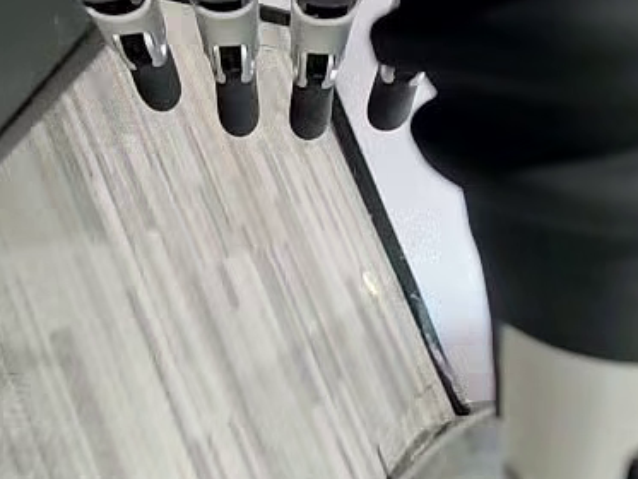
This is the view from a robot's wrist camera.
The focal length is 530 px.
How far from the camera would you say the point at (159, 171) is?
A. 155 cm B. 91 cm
B
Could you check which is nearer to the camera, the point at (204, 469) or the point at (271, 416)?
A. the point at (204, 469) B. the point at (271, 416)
A
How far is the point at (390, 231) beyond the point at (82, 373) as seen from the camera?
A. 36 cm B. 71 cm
B
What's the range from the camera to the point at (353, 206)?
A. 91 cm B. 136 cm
B
